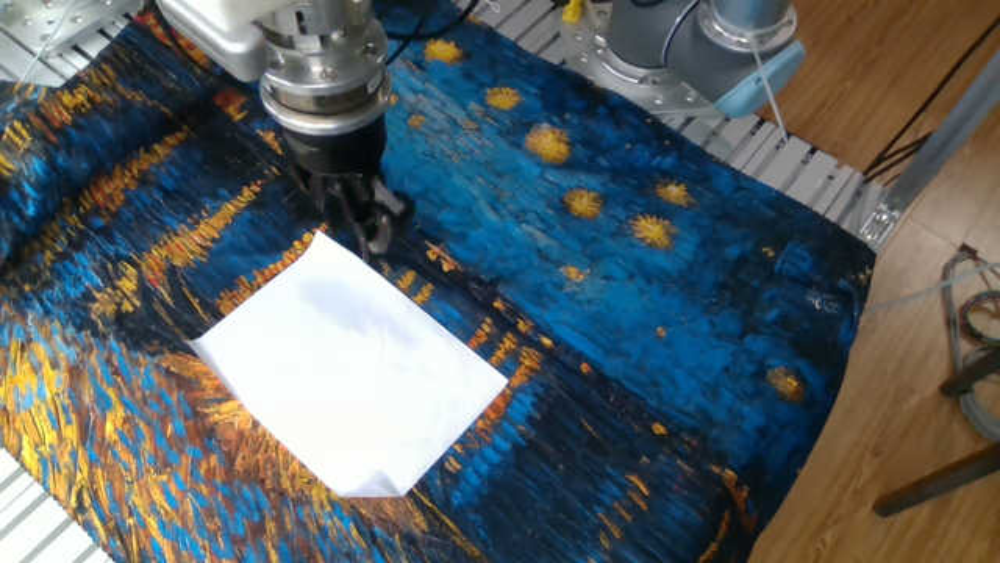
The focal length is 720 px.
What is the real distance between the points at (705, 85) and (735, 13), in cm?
11.5
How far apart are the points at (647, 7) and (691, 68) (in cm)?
9.6
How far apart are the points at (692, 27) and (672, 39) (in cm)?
3.0
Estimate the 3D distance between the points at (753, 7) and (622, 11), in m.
0.208
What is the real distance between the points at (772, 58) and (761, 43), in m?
0.030
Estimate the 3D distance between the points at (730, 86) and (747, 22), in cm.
8.8
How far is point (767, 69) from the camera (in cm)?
84.1
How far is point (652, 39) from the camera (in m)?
0.930
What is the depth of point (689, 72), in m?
0.910
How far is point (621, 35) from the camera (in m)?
0.973
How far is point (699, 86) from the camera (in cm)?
91.5
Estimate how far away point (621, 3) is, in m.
0.941
